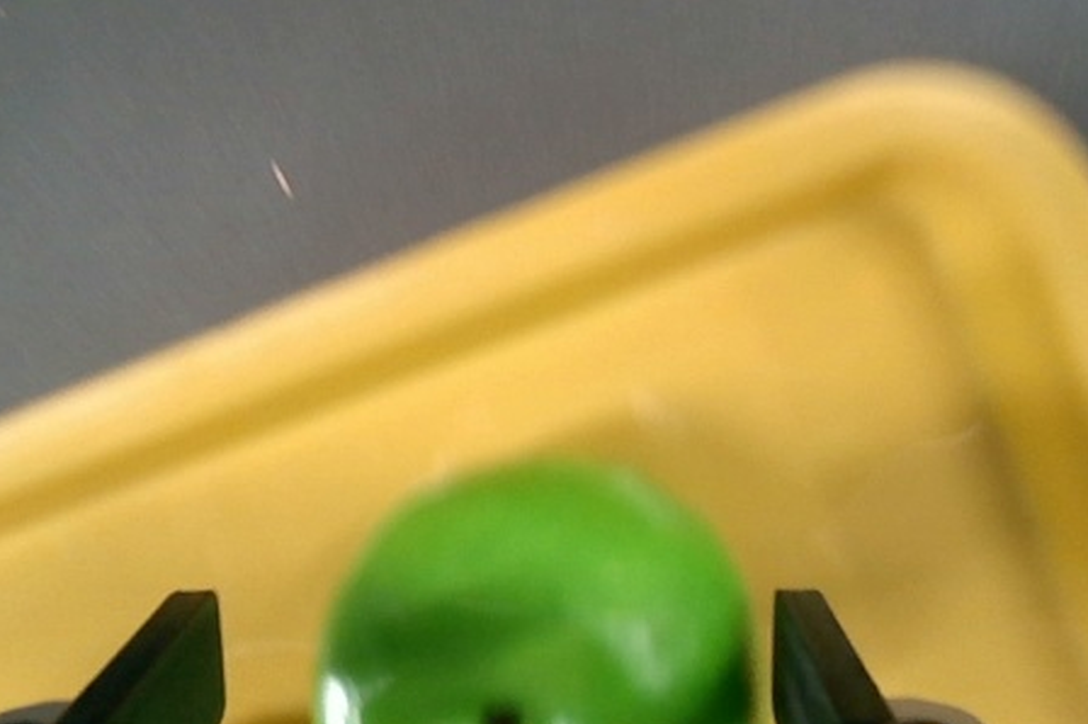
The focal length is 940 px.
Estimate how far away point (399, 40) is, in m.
0.200
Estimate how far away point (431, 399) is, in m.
0.205
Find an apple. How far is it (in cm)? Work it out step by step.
Position in the image: (540, 666)
Opposite edges: (319, 666), (754, 666)
Apparent span = 754 - 319 = 435 px
Real span: about 7.2 cm
Distance from the camera = focal length * real span / apparent span = 940 * 7.2 / 435 = 15.6 cm
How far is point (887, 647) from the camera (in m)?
0.203
